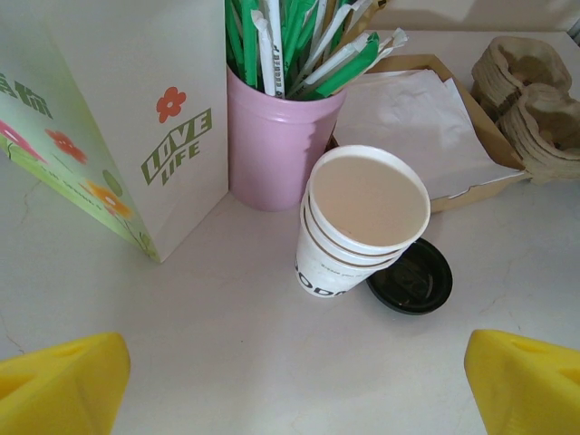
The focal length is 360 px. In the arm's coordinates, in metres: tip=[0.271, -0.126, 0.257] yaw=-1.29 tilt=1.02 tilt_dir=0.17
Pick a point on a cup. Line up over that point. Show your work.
Cup: pixel (278, 136)
Going straight down, the gripper lands at: (245, 411)
Gap right in the image ≈ 0.009 m
Gap up in the image ≈ 0.195 m
Image right, in the arm's axes = (cos(yaw), sin(yaw)) = (cos(-1.29), sin(-1.29)) = (0.277, -0.961)
Image up, in the arm's axes = (-sin(yaw), cos(yaw)) = (0.961, 0.277)
Move = gap right × image right + gap up × image up = 0.009 × (0.277, -0.961) + 0.195 × (0.961, 0.277) = (0.190, 0.045) m
Target = tip + move = (0.271, -0.126) + (0.190, 0.045) = (0.461, -0.081) m
Length of the move = √(0.190² + 0.045²) = 0.195 m
Lined up before moving (within 0.02 m)? 0.195 ≥ 0.02, so no
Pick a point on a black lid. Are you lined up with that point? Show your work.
Black lid: pixel (415, 285)
Going straight down, the gripper lands at: (245, 411)
Gap right in the image ≈ 0.168 m
Gap up in the image ≈ 0.115 m
Image right, in the arm's axes = (cos(yaw), sin(yaw)) = (cos(-1.29), sin(-1.29)) = (0.277, -0.961)
Image up, in the arm's axes = (-sin(yaw), cos(yaw)) = (0.961, 0.277)
Move = gap right × image right + gap up × image up = 0.168 × (0.277, -0.961) + 0.115 × (0.961, 0.277) = (0.157, -0.130) m
Target = tip + move = (0.271, -0.126) + (0.157, -0.130) = (0.428, -0.256) m
Length of the move = √(0.157² + (-0.130)²) = 0.204 m
Lined up (within 0.02 m)? 0.204 ≥ 0.02, so no
